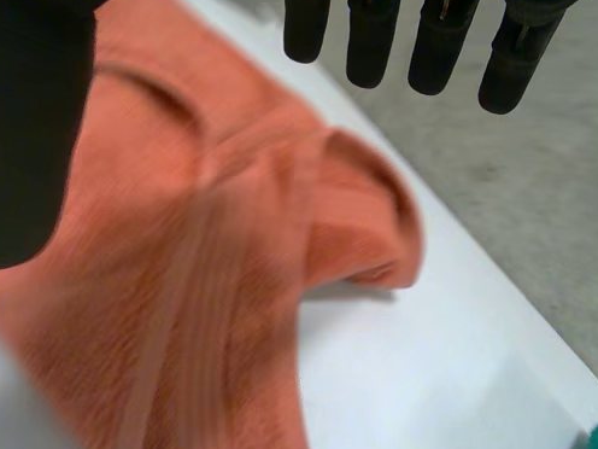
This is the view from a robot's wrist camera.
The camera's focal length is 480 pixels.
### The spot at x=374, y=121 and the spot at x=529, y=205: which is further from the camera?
the spot at x=374, y=121

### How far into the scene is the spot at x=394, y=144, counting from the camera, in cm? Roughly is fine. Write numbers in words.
seventy centimetres

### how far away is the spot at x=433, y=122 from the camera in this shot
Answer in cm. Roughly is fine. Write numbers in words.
sixty-six centimetres

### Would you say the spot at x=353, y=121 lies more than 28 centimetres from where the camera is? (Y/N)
Y

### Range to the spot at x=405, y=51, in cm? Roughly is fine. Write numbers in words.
sixty-seven centimetres

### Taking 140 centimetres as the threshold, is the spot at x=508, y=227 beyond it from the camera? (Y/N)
N

